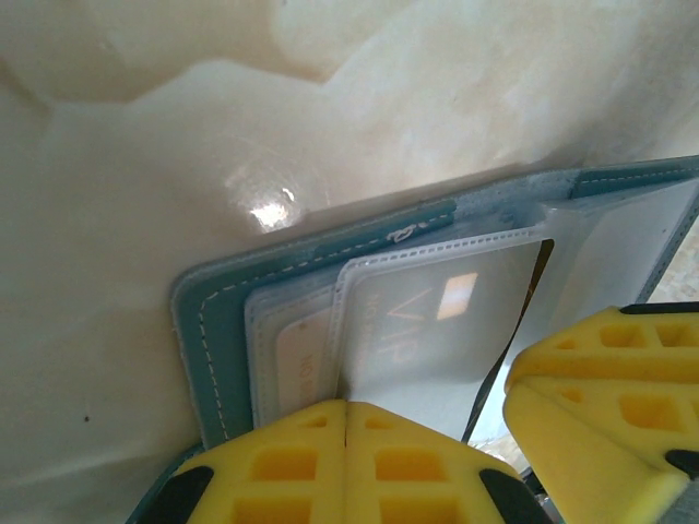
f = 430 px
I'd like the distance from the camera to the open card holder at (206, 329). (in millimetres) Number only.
67
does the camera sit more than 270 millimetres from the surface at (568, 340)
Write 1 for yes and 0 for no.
0
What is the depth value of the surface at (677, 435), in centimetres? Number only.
8.3
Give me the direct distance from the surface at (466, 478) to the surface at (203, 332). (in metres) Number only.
0.045
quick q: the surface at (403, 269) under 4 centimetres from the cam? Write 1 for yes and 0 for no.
0
